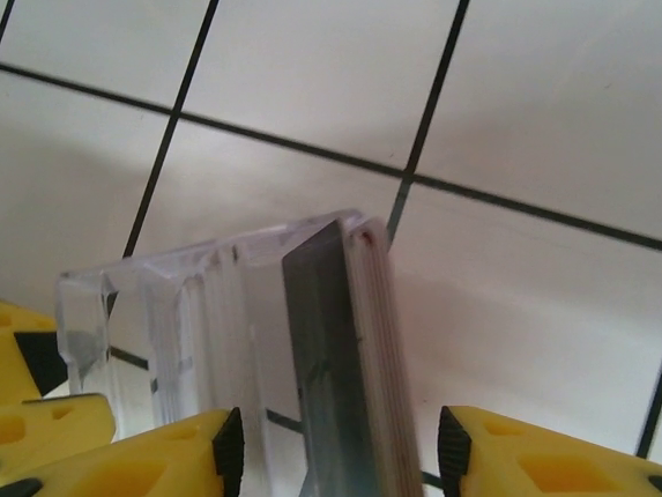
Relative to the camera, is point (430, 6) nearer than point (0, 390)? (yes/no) No
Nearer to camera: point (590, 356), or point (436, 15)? Point (590, 356)
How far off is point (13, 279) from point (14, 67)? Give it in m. 0.097 metres
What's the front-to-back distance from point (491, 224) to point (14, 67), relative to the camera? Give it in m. 0.046 metres
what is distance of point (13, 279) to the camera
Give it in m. 0.196 metres
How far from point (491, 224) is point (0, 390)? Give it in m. 0.178 metres
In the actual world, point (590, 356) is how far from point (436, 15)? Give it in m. 0.135 metres
